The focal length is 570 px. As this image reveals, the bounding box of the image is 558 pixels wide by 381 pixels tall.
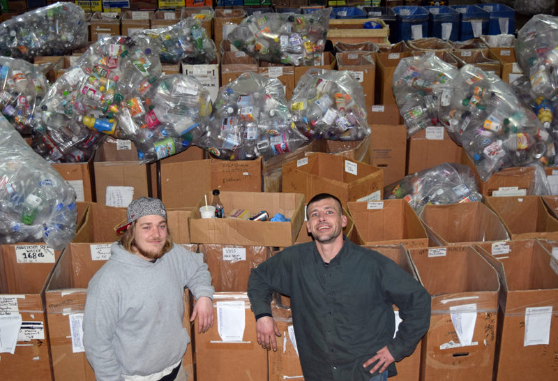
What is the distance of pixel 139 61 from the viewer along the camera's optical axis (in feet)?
13.1

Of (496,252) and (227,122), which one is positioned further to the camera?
(227,122)

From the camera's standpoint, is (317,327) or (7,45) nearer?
(317,327)

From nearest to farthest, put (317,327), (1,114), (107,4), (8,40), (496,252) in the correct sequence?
1. (317,327)
2. (496,252)
3. (1,114)
4. (8,40)
5. (107,4)

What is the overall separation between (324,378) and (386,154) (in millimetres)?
2400

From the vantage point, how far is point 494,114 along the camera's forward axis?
3.88 m

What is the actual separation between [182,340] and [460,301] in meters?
1.27

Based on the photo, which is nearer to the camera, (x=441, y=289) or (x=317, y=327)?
(x=317, y=327)

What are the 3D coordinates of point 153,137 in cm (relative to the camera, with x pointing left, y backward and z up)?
(82, -373, 35)

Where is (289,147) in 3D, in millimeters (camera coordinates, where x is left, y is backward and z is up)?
(-69, -3898, 293)

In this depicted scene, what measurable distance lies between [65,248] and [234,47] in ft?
9.73

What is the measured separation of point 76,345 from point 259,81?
2198 millimetres

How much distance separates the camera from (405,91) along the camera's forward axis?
14.7 feet

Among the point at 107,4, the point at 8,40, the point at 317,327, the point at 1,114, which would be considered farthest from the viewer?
the point at 107,4

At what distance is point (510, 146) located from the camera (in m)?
3.83

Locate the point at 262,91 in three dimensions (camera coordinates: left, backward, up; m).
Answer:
(0.12, -4.00, 0.69)

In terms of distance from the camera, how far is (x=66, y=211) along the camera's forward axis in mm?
3090

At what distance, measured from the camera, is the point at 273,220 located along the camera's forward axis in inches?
124

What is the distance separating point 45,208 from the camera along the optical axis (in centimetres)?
300

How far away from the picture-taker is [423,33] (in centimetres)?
719

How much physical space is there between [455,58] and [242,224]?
3059 mm

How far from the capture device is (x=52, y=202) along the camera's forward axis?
3020mm

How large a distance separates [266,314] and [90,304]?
0.74 m
